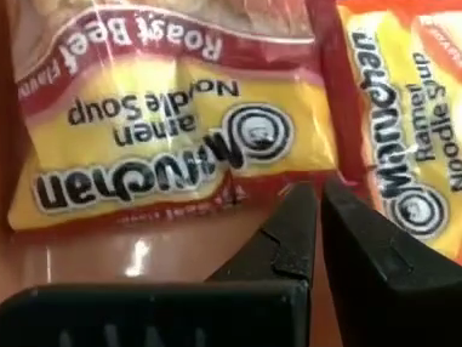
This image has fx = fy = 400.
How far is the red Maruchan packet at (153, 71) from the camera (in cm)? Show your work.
Actual size ≈ 10.0 cm
Edge pixels: (15, 82), (320, 59)
Size in the image = √((320 − 15)² + (82 − 59)²) = 306 px
Distance from the camera = focal length × actual size / size in the image = 400 × 10.0 / 306 = 13.1 cm
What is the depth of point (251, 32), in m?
0.131
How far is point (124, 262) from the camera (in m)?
0.154
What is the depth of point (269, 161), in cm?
12.7
